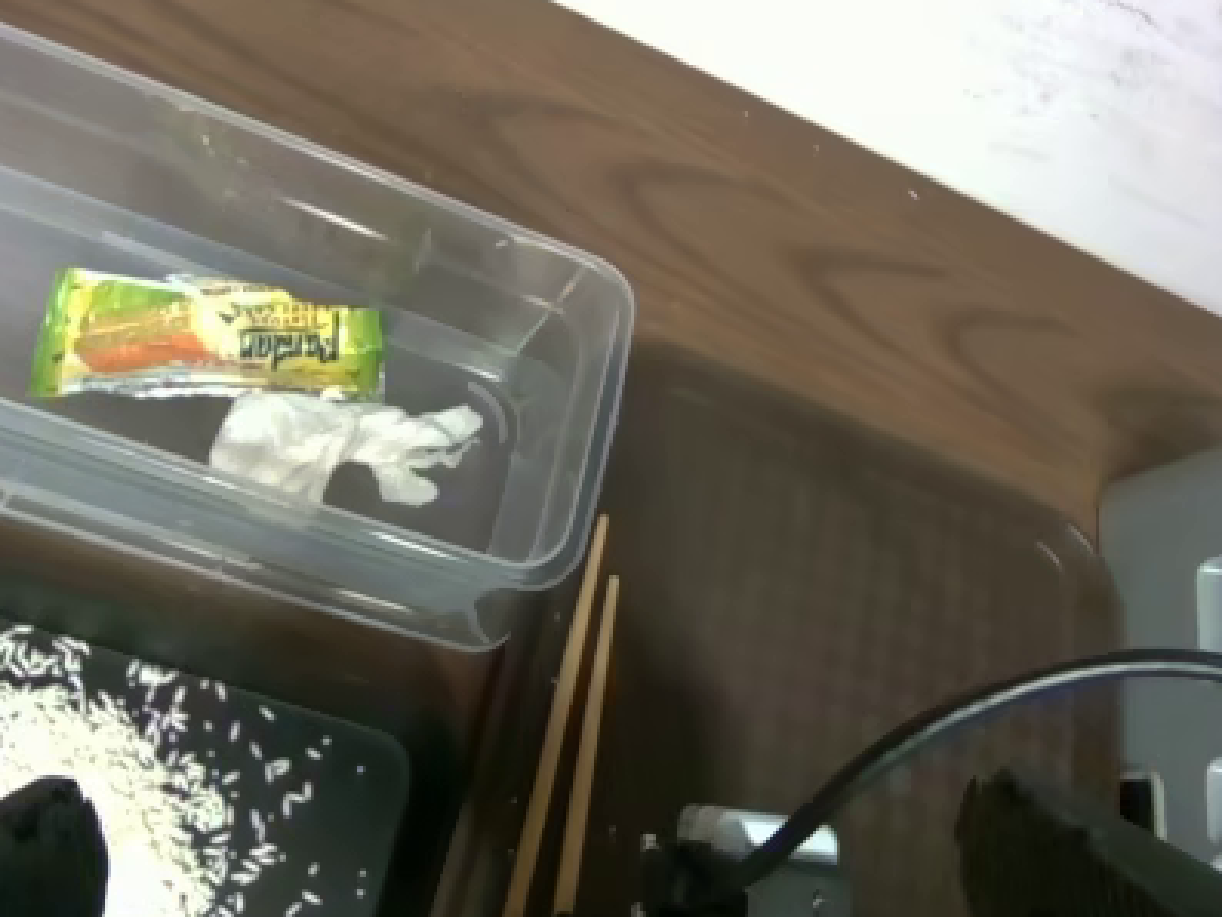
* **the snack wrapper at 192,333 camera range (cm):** 41
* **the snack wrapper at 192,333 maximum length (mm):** 132
